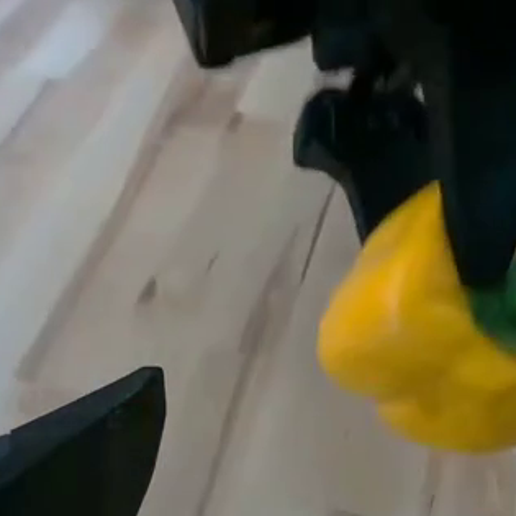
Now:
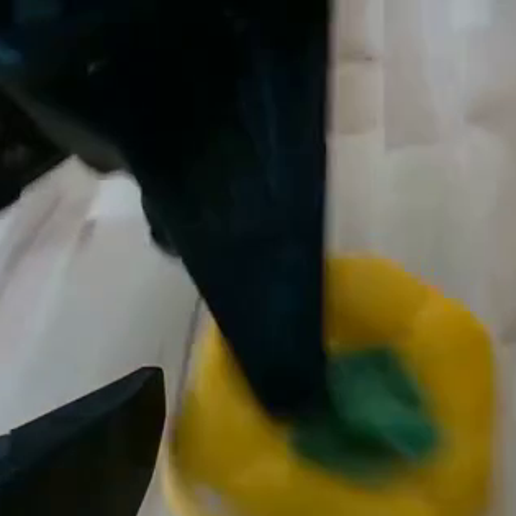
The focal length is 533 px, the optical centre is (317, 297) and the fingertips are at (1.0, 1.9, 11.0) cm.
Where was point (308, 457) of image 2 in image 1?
[481, 326]
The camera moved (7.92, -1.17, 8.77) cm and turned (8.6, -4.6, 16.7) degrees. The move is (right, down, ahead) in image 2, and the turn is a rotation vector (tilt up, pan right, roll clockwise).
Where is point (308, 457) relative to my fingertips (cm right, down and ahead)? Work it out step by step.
Same point in image 1: (481, 326)
Lens distortion: small
Corrected for the turn = (481, 326) rotated by (-8.6, 4.6, -16.7) degrees = (544, 351)
Shift in x = 544 - 308 = 236 px
Pixels from centre = 544 - 317 = 227 px
Depth = (focal length * move right - pixels from centre * move ahead) / shift = (533 * 7.92 - 227 * 8.77) / 236 = (4221.36 - 1990.79) / 236 = 2230.57 / 236 = 9.5 cm
Right of the camera = (x - centre x) * depth / focal length = (308 - 317) * 9.5 / 533 = -0.2 cm
Down from the camera = (y - centre y) * depth / focal length = (457 - 297) * 9.5 / 533 = 2.9 cm
From the fingertips = (right, down, depth) - fingertips = (-0.2, 2.9, 9.5) - (1.0, 1.9, 11.0) = (-1.2, 1.0, -1.5) cm
Between the fingers? yes
